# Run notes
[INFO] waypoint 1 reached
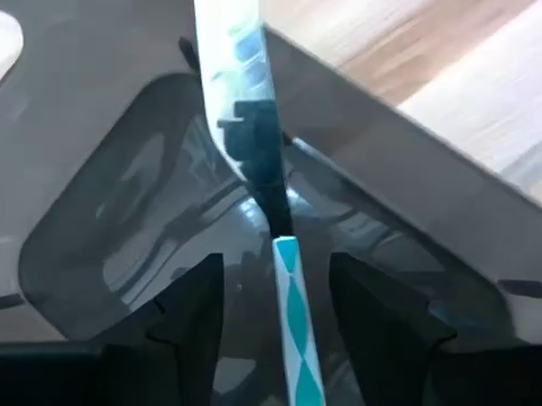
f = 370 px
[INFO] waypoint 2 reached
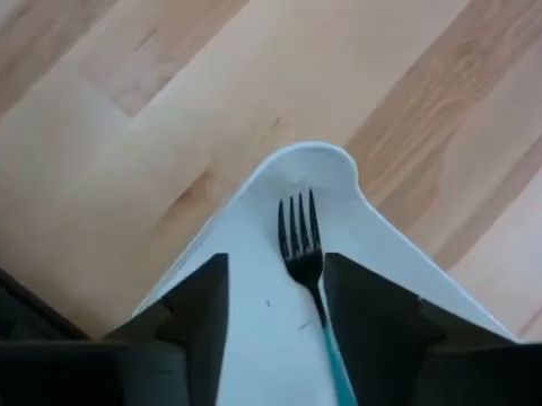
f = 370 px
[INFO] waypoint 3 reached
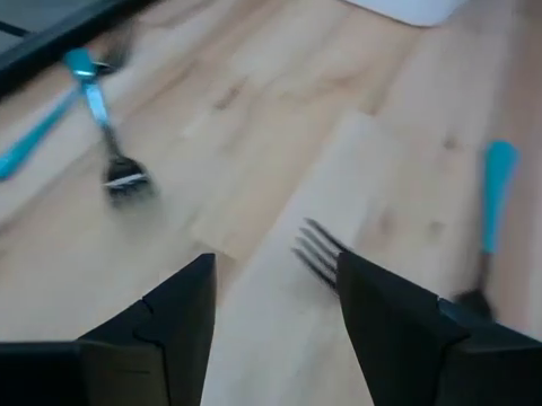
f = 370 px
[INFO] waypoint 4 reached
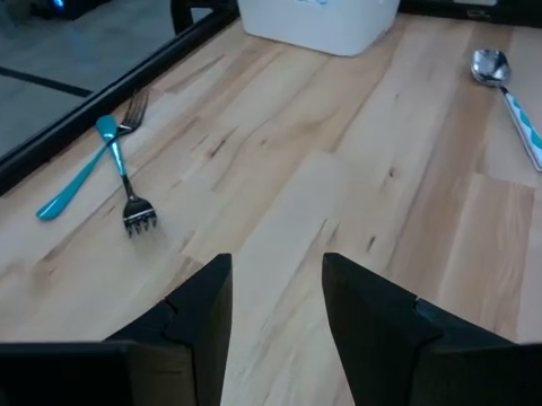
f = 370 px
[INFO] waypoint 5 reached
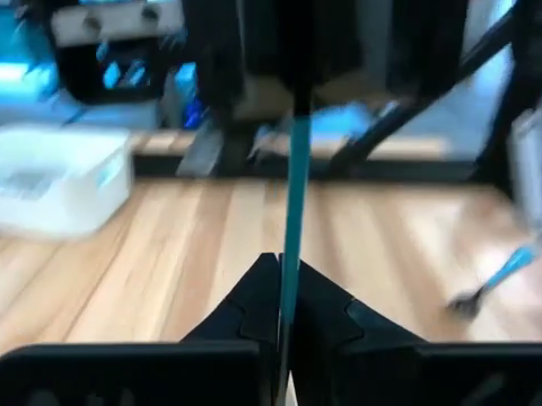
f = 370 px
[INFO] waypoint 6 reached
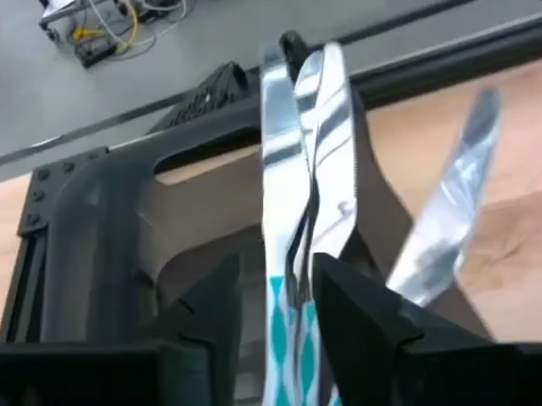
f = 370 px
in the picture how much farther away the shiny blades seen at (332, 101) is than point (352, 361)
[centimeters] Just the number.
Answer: 8.1
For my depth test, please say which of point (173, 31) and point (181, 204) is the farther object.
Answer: point (173, 31)
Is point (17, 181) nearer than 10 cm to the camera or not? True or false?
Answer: false
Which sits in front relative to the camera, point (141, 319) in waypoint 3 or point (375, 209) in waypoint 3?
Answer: point (141, 319) in waypoint 3
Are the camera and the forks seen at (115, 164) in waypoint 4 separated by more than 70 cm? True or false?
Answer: false
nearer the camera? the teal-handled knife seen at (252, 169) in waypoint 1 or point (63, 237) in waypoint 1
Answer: teal-handled knife seen at (252, 169) in waypoint 1
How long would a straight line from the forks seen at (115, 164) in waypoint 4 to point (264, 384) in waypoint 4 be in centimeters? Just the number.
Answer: 24.2
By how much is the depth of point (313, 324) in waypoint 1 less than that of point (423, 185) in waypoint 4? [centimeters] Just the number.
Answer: 16.1
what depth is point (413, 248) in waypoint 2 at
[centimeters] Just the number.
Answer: 22.2
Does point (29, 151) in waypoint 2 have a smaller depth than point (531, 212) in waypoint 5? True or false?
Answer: true
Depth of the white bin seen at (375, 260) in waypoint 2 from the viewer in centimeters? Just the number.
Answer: 22.2
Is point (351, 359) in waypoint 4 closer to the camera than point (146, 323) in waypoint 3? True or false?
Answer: false
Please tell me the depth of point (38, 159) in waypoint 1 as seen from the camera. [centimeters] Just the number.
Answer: 16.1
